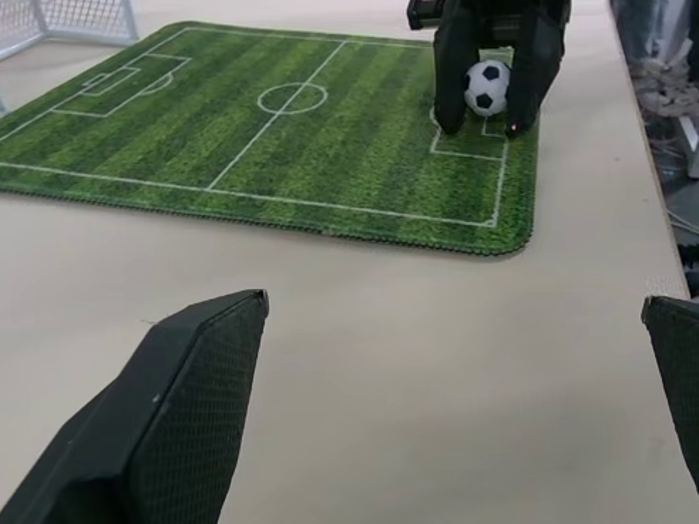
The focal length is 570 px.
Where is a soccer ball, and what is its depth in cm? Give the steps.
Position in the image: (489, 77)
Edges: (482, 115), (489, 60)
Apparent size = √((489 − 482)² + (115 − 60)²) = 55 px
Real size ≈ 2.1 cm
Distance from the camera = focal length × real size ÷ apparent size = 570 × 2.1 ÷ 55 = 21.8 cm
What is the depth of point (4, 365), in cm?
14.3
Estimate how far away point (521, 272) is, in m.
0.17
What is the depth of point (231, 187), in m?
0.21
